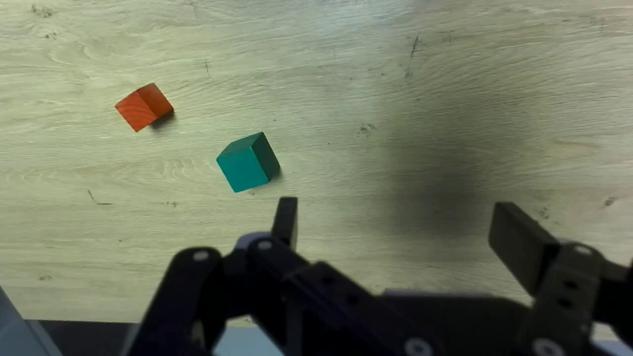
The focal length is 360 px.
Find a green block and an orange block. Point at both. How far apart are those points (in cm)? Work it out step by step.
Green block: at (247, 162), depth ≈ 42.1 cm
Orange block: at (144, 107), depth ≈ 42.1 cm
Difference across the image ≈ 13.6 cm
Depth difference = 42.1 - 42.1 = 0.0 cm
Total distance = sqrt(difference across the image^2 + depth difference^2) = sqrt(13.6^2 + 0.0^2) = 13.6 cm
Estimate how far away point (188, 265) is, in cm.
10.3
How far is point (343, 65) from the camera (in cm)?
40.0
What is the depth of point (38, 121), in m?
0.486
